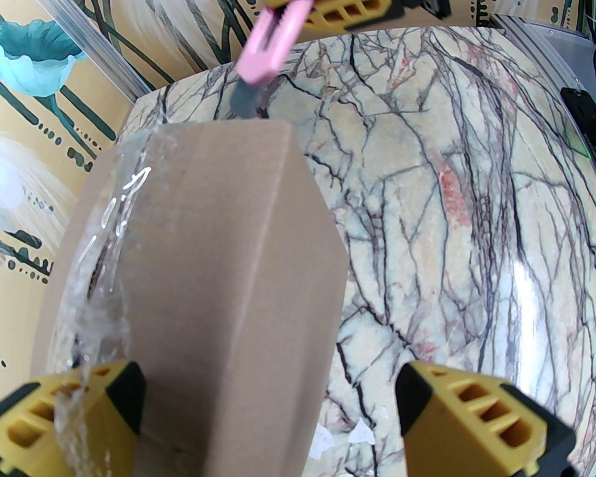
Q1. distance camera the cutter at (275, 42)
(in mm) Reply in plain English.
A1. Seen from the camera, the cutter at (275, 42) lies at a depth of 128 mm.

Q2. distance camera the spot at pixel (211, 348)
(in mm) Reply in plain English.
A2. Seen from the camera, the spot at pixel (211, 348) lies at a depth of 91 mm.

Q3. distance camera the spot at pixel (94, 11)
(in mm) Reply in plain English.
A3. Seen from the camera, the spot at pixel (94, 11) lies at a depth of 389 mm.

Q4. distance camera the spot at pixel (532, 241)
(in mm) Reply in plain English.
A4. Seen from the camera, the spot at pixel (532, 241) lies at a depth of 195 mm.

